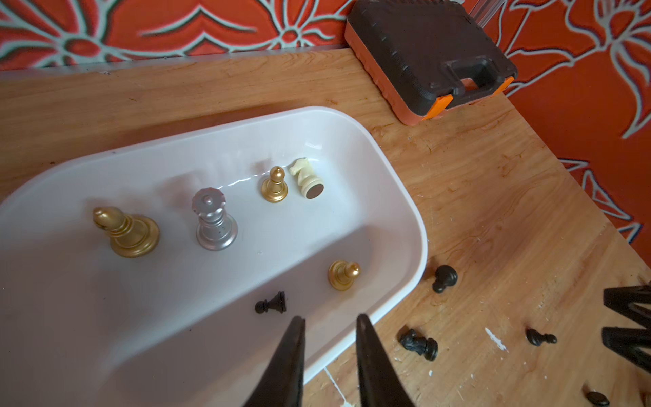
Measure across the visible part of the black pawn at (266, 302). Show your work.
Real size ≈ 2.2 cm
Edges: (256, 302), (285, 302)
Size in the image = 285 - 256 = 29 px
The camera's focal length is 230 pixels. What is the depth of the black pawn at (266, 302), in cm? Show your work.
Distance from the camera = focal length * real size / size in the image = 230 * 2.2 / 29 = 17.4 cm
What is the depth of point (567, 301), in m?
0.29
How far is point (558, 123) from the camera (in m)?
0.48
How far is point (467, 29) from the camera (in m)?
0.40
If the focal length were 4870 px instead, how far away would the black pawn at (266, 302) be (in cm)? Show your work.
Distance from the camera = focal length * real size / size in the image = 4870 * 2.2 / 29 = 369.4 cm
